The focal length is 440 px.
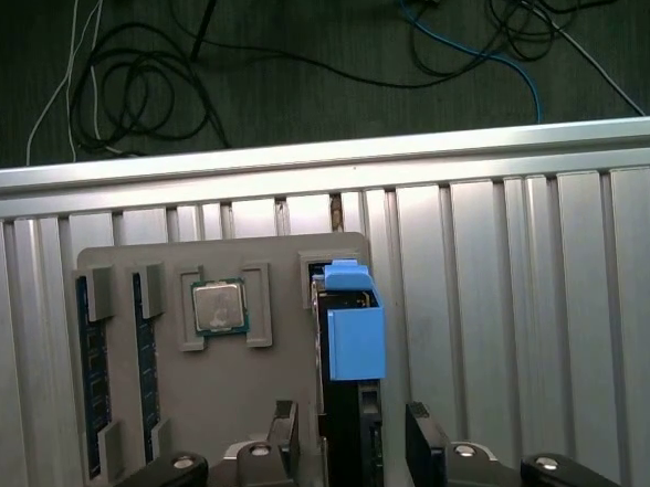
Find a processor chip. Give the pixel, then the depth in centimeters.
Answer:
[220, 307], 29.8 centimeters

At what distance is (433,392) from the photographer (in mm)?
319

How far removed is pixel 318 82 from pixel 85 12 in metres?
0.65

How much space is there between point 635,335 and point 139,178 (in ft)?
1.26

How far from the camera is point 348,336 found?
0.521 feet

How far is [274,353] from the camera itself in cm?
31.0

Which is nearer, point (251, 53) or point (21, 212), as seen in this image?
point (21, 212)

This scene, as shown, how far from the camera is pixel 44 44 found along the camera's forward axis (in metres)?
1.16

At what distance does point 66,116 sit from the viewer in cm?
116.0

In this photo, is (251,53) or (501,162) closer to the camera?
(501,162)

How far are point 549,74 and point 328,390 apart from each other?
1.25 meters

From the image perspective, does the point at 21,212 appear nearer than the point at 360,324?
No

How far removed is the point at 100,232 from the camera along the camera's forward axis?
0.32 metres

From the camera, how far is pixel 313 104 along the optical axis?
1145 mm

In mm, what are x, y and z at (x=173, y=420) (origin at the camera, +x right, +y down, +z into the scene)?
(-109, 127, 311)

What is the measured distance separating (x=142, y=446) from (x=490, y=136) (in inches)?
12.73

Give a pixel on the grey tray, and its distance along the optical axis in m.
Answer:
[261, 255], 0.310 m

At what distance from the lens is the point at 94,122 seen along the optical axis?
1157mm

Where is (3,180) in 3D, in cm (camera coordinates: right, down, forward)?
(-23.4, -4.6, 31.6)

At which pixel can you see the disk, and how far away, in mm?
(355, 336), 159 mm
